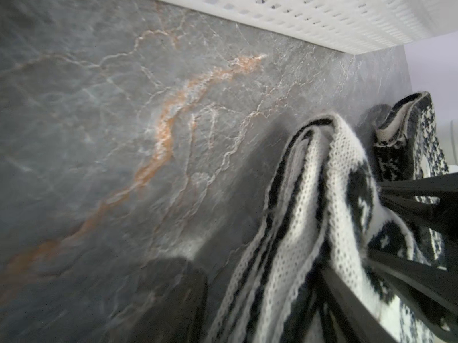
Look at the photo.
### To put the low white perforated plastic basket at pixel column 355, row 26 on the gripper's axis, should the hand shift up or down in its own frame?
up

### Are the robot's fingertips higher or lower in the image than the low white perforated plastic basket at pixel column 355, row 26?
lower

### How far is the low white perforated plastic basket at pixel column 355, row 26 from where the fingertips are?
194 millimeters

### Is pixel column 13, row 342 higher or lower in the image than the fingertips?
lower

